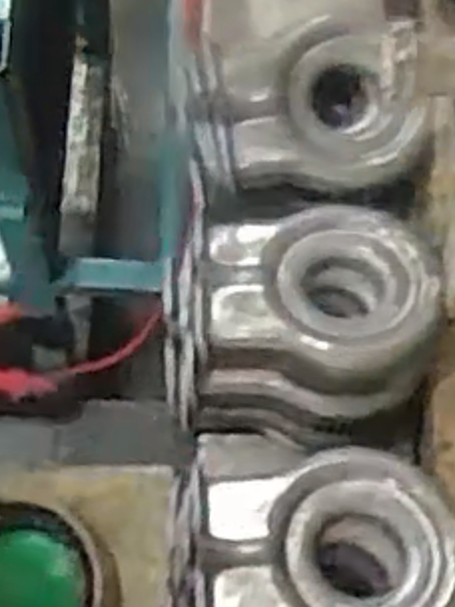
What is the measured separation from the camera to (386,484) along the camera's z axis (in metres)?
0.548

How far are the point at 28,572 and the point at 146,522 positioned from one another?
0.285 ft

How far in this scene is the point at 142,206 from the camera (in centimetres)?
194.4

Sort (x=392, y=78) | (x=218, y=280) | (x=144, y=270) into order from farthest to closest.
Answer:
(x=144, y=270) > (x=218, y=280) > (x=392, y=78)

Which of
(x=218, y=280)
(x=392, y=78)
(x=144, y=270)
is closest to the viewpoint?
(x=392, y=78)

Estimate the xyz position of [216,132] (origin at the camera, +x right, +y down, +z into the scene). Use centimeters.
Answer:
(-0.6, -8.9, 60.3)

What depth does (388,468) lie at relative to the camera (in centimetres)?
54.9

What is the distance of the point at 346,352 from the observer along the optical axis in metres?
0.560

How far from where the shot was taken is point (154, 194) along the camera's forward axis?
1935mm

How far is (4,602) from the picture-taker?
649mm

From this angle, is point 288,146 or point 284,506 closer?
point 284,506

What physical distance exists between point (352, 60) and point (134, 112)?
4.141ft

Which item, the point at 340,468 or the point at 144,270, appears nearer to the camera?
the point at 340,468

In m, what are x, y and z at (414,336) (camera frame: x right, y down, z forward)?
(0.089, 0.015, 0.562)

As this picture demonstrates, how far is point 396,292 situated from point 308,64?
0.430ft

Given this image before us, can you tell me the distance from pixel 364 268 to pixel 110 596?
210 millimetres

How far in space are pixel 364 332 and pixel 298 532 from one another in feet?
0.325

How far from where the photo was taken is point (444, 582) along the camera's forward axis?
1.657ft

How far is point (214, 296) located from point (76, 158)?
1.152m

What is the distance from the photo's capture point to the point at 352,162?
60.7 centimetres

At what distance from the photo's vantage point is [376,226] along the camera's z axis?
599mm

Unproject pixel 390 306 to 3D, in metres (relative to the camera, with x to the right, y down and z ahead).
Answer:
(0.080, 0.001, 0.578)
